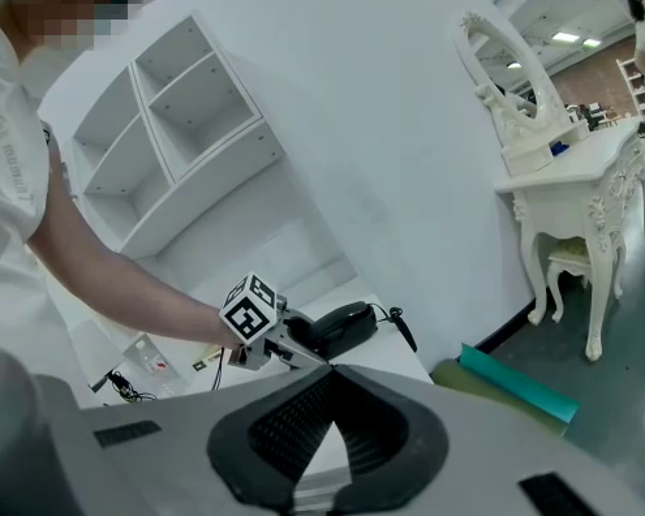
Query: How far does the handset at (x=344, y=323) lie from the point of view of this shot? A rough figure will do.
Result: 32 cm.
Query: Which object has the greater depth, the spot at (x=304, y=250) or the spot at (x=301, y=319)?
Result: The spot at (x=304, y=250).
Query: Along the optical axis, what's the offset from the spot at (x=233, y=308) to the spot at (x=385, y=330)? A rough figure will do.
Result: 7 cm.
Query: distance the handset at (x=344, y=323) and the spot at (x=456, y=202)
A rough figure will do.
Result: 65 cm.
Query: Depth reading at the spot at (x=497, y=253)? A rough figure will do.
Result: 67 cm.
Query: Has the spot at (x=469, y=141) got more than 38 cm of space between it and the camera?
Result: Yes.
